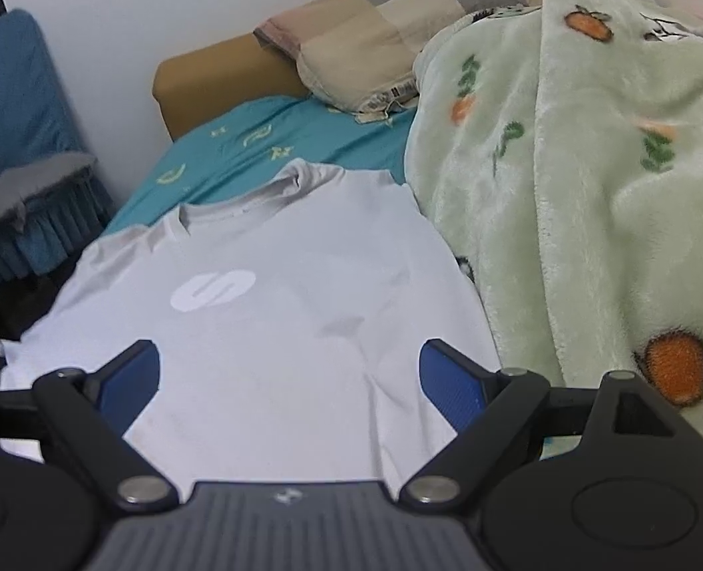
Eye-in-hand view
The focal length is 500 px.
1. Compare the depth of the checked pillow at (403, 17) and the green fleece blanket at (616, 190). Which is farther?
checked pillow
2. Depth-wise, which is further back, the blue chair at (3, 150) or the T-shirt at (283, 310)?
blue chair
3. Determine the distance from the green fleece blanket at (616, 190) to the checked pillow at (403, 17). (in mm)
841
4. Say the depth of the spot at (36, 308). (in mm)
1465
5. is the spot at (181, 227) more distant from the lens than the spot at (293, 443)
yes
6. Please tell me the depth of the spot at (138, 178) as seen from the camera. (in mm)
1437
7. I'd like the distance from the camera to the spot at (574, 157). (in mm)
320
